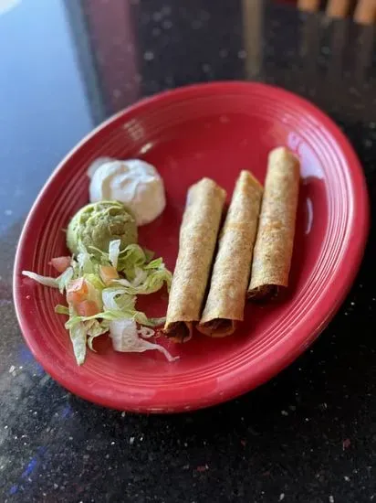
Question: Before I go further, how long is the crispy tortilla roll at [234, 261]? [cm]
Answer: 11.6

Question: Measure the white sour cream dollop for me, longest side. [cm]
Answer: 6.4

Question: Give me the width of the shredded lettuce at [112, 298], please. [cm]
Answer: 8.0

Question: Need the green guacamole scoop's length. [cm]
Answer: 5.1

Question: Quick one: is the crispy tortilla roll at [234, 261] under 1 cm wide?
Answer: no

